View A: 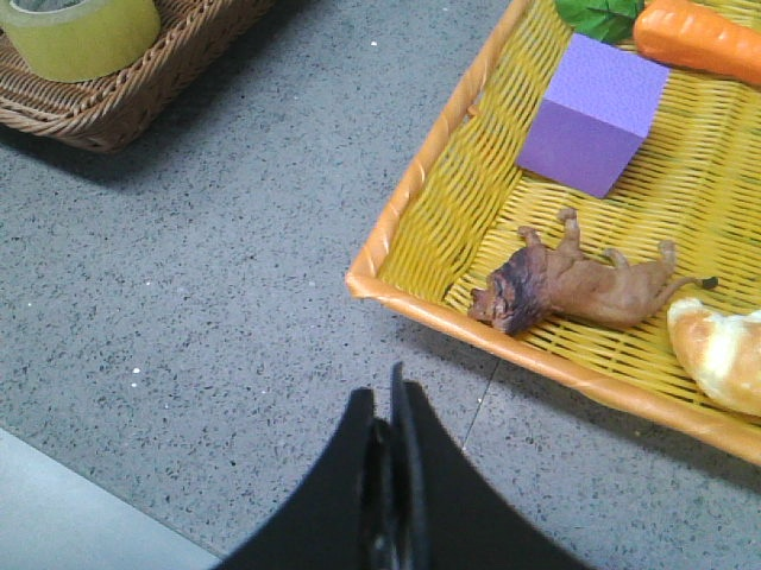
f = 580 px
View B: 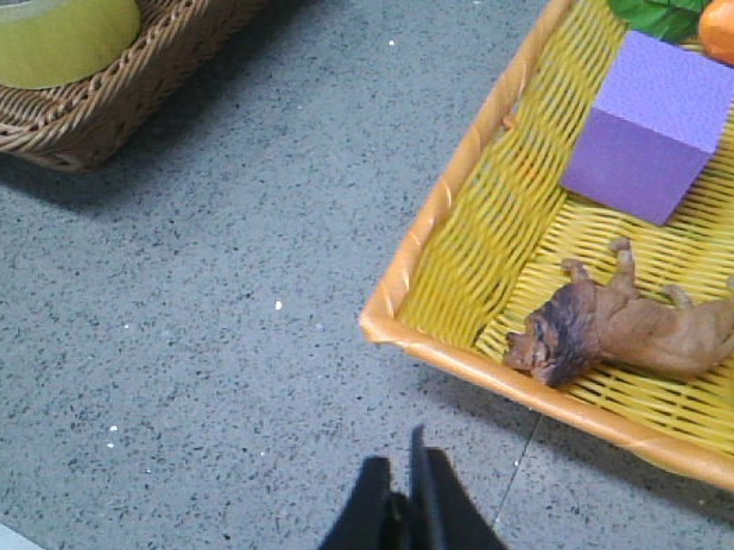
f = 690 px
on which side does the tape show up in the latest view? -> Left.
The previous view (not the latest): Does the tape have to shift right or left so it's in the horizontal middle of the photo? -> Right.
